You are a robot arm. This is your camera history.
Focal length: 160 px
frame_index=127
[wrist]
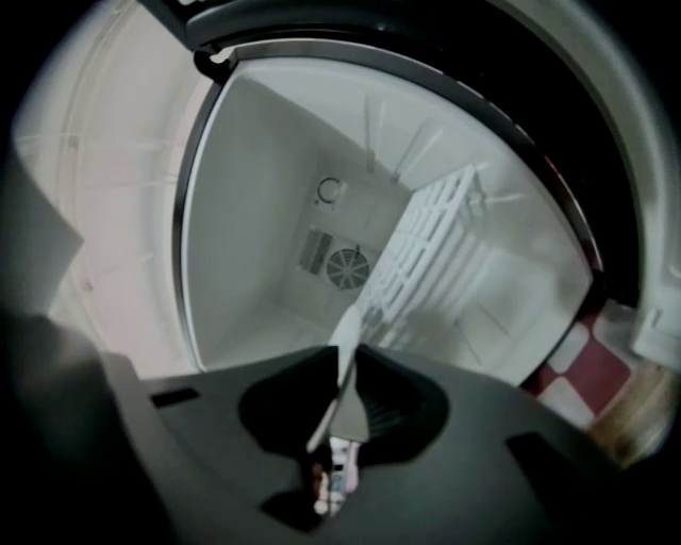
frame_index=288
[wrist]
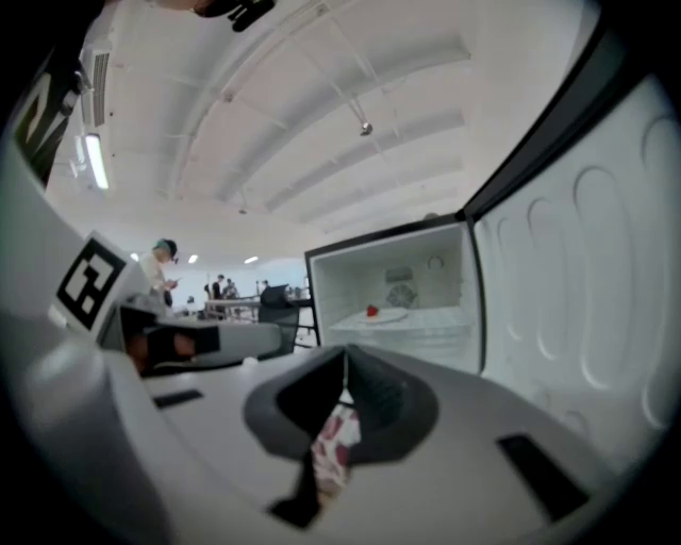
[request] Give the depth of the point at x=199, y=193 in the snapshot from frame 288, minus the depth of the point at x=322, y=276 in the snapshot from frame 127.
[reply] 301.1cm
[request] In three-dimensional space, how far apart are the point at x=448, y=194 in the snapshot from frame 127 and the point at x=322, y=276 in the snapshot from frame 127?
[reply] 26.3cm
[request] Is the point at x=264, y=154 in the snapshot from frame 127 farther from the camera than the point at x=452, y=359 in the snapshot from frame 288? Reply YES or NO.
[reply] NO
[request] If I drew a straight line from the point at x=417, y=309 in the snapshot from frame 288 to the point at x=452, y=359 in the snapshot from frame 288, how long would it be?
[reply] 20.3cm
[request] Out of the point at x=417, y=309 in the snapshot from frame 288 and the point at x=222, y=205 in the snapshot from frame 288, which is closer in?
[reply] The point at x=417, y=309 in the snapshot from frame 288
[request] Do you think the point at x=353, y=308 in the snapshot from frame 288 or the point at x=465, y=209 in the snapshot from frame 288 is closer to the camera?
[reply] The point at x=465, y=209 in the snapshot from frame 288
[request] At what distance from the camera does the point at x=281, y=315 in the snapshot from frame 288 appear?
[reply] 112.0cm
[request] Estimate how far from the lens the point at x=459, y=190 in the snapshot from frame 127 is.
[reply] 9.5cm
